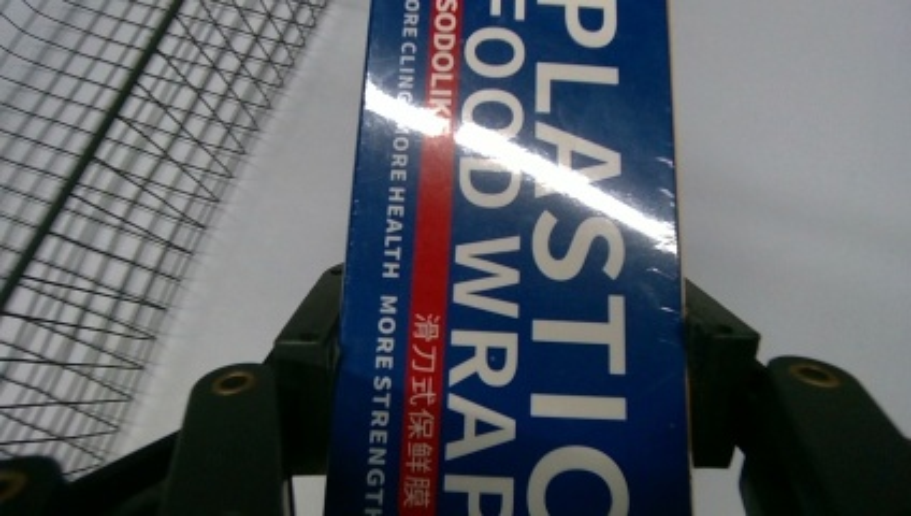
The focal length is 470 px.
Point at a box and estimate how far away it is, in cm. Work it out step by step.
Location: (510, 396)
Opposite edges: (346, 258), (677, 258)
Size in the image = 677 − 346 = 331 px
Actual size ≈ 4.4 cm
Depth = focal length × actual size / size in the image = 470 × 4.4 / 331 = 6.2 cm
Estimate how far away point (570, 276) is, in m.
0.06
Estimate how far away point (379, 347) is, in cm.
6.0
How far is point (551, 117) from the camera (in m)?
0.07
